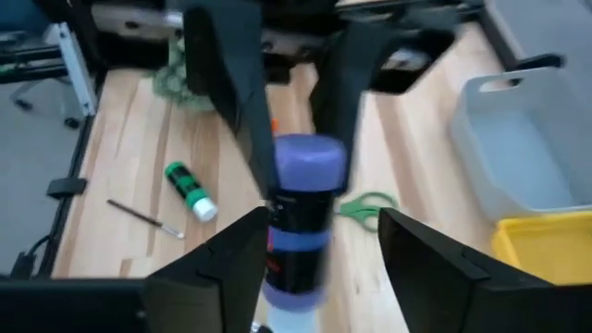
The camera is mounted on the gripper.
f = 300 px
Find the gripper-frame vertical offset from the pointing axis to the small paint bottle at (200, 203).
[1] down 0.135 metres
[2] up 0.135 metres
1

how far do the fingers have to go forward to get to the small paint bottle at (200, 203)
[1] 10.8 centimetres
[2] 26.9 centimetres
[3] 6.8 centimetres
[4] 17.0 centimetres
2

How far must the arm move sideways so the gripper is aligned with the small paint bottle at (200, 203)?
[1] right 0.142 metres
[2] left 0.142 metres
2

